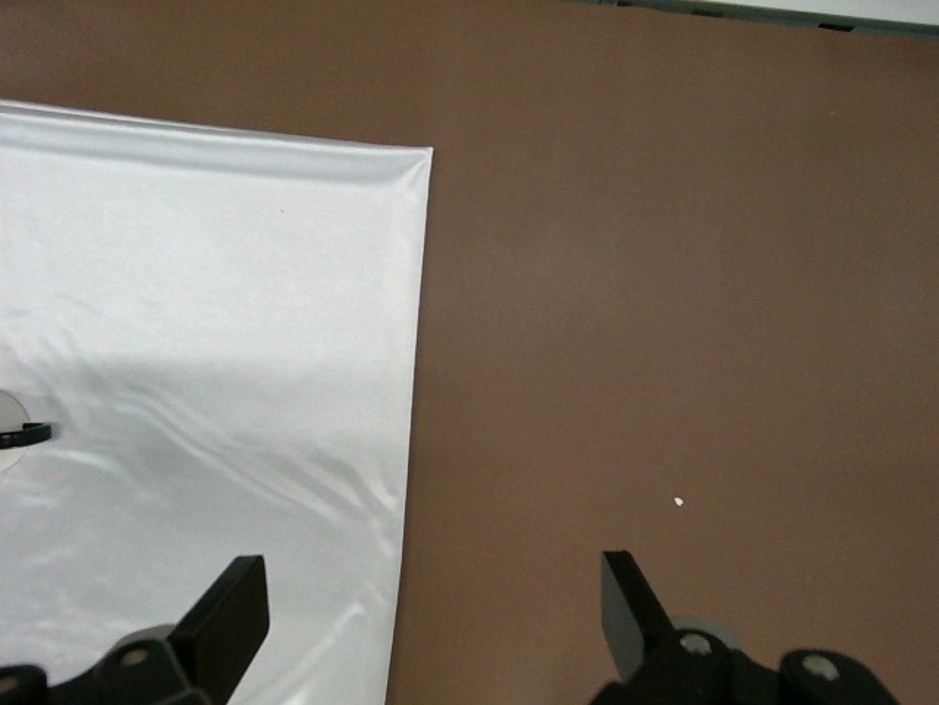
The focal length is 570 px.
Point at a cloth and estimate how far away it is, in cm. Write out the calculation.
Location: (210, 285)
Opposite edges: (12, 393), (409, 423)
Apparent span = √((409 − 12)² + (423 − 393)²) = 398 px
Real span ≈ 40.9 cm
Depth = focal length × real span / apparent span = 570 × 40.9 / 398 = 58.6 cm
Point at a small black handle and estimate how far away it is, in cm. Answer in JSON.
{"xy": [34, 434], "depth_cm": 57.2}
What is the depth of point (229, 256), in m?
0.585
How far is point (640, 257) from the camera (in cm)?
61.3
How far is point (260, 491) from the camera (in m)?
0.600
